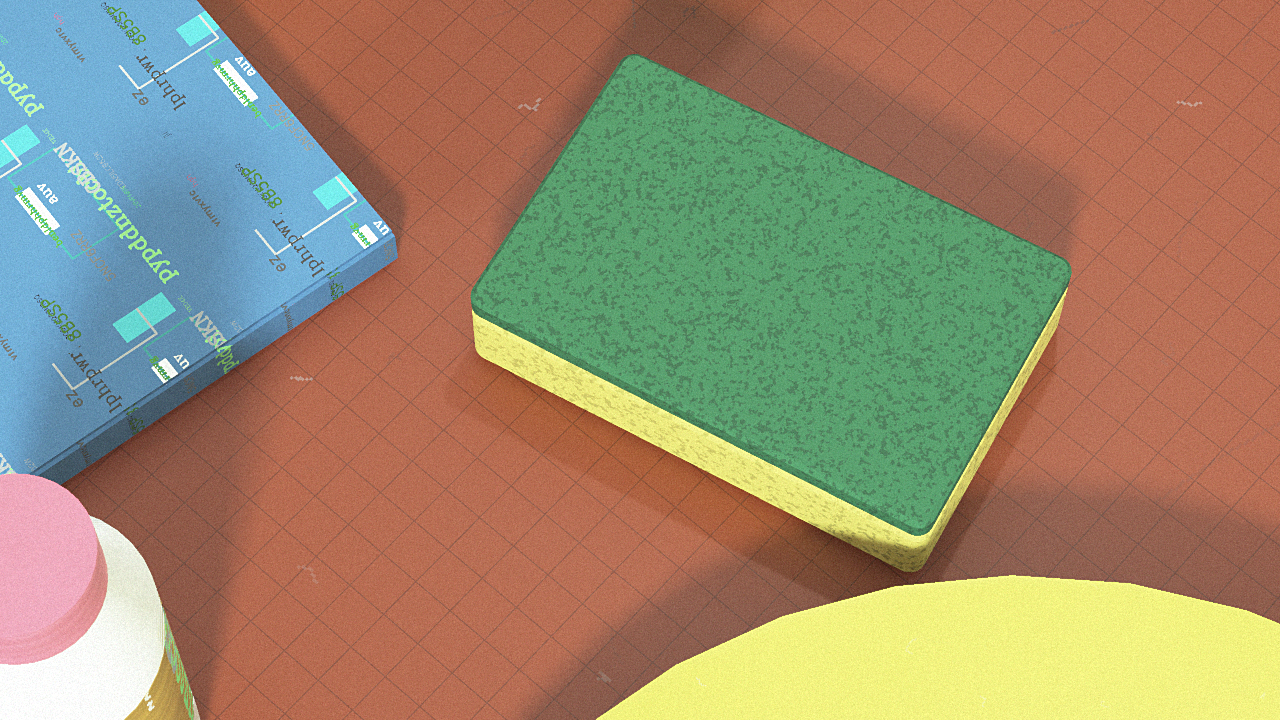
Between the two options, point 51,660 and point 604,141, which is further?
point 604,141

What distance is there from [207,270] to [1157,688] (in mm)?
211

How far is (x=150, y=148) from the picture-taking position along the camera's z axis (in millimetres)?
686

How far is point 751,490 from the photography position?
660mm

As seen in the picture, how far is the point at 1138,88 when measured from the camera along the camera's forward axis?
2.315 ft

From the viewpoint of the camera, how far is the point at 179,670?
23.87 inches

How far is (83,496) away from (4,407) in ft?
0.08

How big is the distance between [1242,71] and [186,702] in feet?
0.88

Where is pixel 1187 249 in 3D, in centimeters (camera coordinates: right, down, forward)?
(11.5, -2.3, 68.9)

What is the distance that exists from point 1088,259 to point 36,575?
0.808 feet

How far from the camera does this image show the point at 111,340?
0.67 meters

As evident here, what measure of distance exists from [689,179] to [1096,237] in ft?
0.30

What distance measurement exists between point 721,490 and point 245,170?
12.1cm

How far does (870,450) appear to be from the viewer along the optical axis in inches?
25.18

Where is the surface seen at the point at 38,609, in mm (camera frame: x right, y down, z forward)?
(-101, 42, 547)

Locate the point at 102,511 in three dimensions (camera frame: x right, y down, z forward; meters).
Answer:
(-0.109, 0.031, 0.661)

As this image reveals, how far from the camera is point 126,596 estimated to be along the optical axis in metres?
0.57

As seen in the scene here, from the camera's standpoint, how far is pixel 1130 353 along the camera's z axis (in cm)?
67.8

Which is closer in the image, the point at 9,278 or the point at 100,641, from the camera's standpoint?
the point at 100,641

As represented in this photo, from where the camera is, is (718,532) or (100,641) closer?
(100,641)

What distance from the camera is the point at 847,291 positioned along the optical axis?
65.5cm
